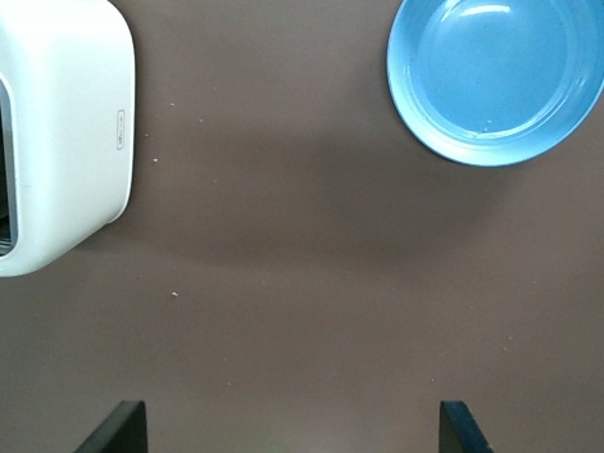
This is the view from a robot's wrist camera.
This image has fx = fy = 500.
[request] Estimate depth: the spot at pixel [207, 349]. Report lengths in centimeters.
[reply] 61.0 cm from the camera.
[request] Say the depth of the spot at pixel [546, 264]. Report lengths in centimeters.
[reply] It's 52.6 cm away.
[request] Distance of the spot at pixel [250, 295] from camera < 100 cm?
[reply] Yes
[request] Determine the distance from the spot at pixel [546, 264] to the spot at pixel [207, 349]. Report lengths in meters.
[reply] It's about 0.405 m.
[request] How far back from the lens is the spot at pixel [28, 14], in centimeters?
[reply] 34.3 cm.
